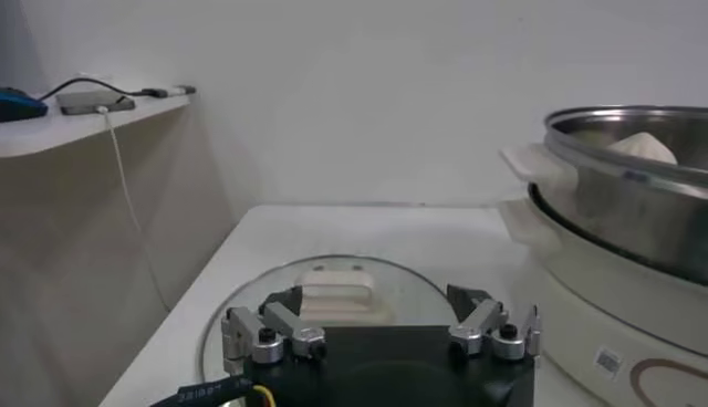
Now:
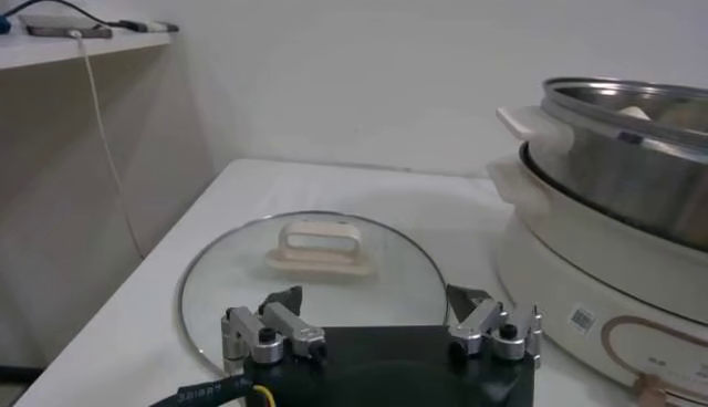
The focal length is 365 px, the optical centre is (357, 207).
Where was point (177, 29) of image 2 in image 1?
[194, 90]
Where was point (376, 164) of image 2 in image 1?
[390, 201]
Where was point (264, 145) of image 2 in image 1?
[280, 191]
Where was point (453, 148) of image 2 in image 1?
[465, 181]
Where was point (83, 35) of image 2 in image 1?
[109, 110]
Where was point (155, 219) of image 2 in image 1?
[180, 268]
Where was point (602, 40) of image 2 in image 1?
[605, 64]
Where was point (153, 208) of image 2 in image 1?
[178, 258]
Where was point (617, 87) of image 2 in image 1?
[623, 113]
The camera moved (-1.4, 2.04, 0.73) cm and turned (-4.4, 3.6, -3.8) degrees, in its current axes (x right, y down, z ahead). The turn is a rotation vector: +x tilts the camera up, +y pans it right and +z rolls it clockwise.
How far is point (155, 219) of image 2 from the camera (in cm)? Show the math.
In image 1: (180, 268)
Lens distortion: small
Without the rotation = (180, 268) rotated by (4.4, -3.6, 3.8) degrees = (150, 228)
Shift in y = 228 - 219 = 9 px, too small to triangulate
Estimated depth ≈ 76.6 cm
